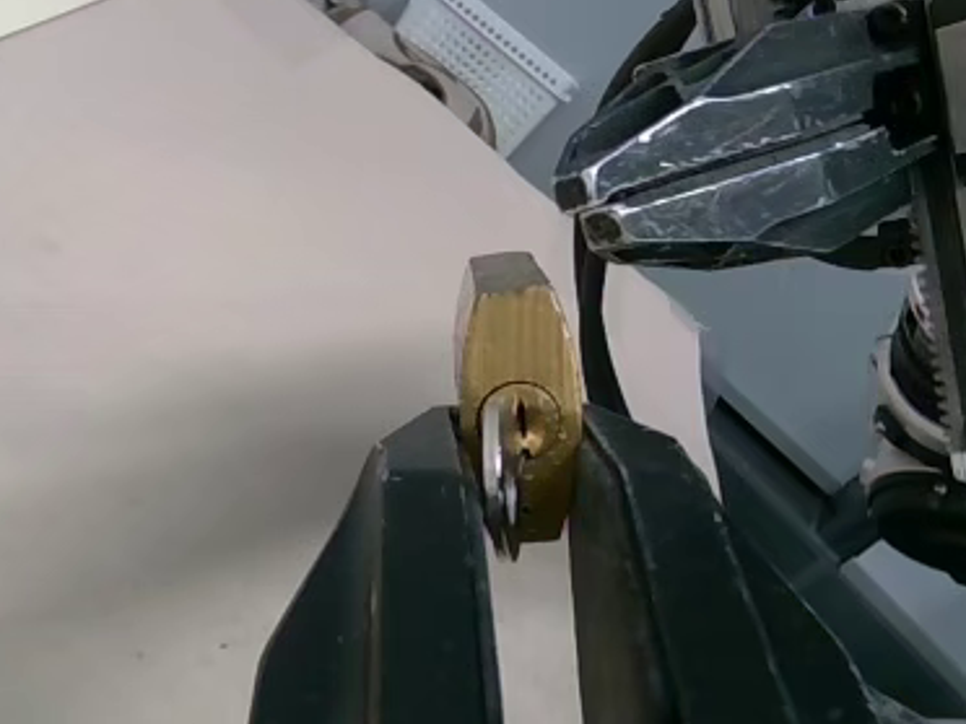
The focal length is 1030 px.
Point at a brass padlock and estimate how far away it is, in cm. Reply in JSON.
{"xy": [518, 382], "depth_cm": 9.5}
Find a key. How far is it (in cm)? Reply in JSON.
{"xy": [497, 473], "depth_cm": 9.1}
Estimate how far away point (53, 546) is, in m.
0.25
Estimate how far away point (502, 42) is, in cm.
117.5
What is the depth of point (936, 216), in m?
0.16
